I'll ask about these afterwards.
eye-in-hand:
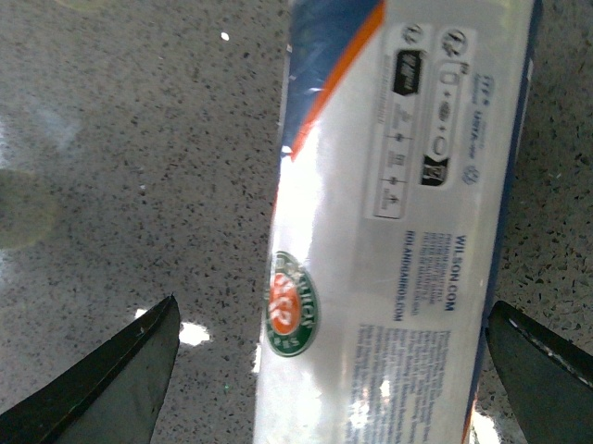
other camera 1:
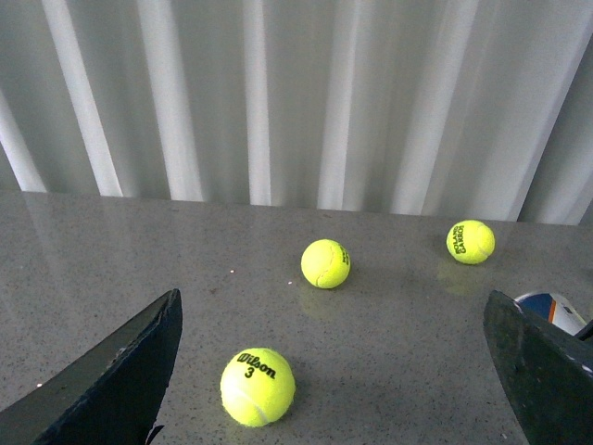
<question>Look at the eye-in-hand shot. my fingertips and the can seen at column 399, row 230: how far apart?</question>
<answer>1.3 in.</answer>
